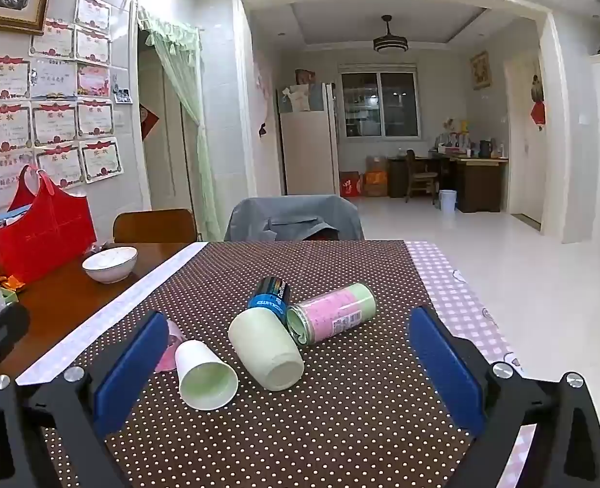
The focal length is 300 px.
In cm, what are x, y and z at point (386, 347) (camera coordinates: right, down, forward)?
(13.2, 15.6, 42.4)

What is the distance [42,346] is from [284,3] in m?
3.037

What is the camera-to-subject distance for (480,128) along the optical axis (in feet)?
12.951

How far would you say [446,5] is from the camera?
7.555 feet

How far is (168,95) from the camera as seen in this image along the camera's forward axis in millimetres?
2211

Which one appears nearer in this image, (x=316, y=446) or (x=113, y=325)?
(x=316, y=446)

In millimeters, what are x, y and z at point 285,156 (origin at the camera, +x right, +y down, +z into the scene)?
(-201, -1210, 4066)

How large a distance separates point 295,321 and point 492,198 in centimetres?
427.6

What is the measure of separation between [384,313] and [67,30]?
1.684 metres

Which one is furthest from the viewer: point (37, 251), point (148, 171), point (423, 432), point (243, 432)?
point (148, 171)

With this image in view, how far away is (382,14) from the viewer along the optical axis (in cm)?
285.2

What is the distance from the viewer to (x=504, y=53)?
2.682 metres

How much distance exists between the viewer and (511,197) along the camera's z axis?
3397 mm

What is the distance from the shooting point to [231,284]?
2.159 ft

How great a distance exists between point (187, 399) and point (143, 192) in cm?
162.0

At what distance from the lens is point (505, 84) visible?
114.91 inches

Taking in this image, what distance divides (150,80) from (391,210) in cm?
345.3

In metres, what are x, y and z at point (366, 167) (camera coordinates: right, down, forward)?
(1.182, -1.334, 5.095)

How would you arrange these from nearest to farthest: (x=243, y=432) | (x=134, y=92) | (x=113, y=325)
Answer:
1. (x=243, y=432)
2. (x=113, y=325)
3. (x=134, y=92)

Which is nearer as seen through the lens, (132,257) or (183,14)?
(132,257)

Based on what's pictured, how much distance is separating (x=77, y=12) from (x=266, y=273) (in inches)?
61.23

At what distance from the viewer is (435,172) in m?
4.431

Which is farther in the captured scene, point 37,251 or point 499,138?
point 499,138
